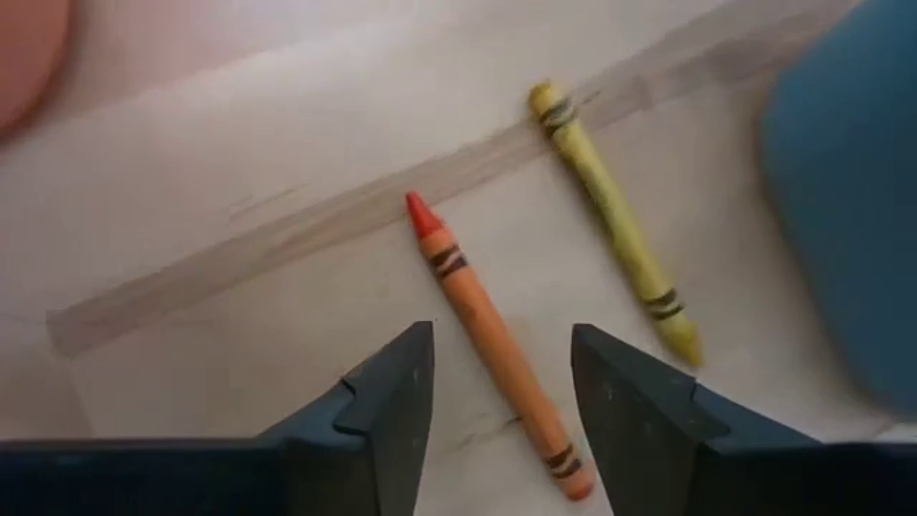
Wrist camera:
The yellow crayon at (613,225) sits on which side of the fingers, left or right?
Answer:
Right.
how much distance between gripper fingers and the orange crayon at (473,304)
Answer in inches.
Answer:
Around 0.7 inches.
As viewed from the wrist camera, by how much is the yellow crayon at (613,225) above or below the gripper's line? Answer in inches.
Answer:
0.8 inches up.
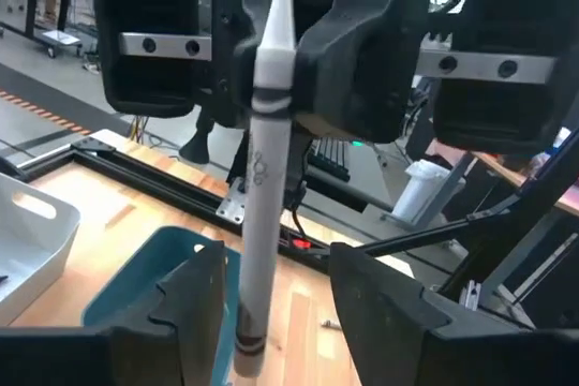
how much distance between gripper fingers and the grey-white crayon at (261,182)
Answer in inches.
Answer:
Around 1.5 inches.
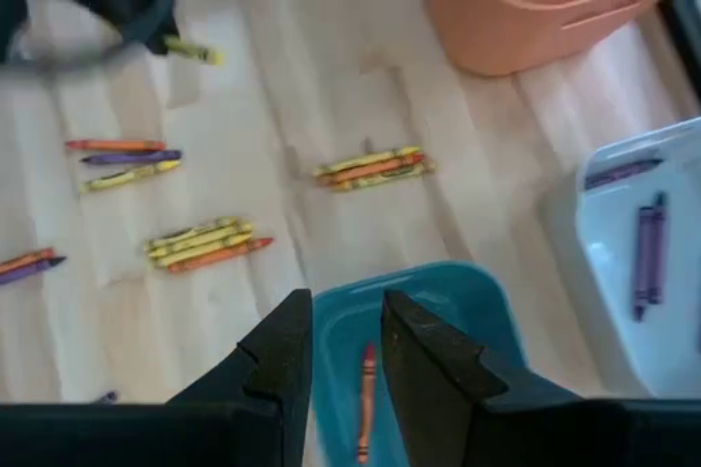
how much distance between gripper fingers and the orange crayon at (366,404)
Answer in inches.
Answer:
Around 10.2 inches.
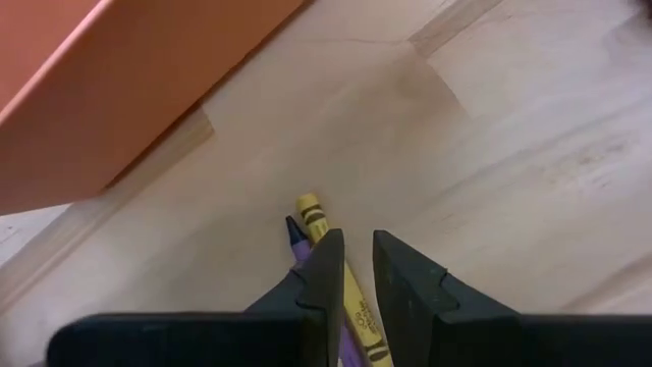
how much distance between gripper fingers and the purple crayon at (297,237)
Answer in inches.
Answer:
Around 1.6 inches.
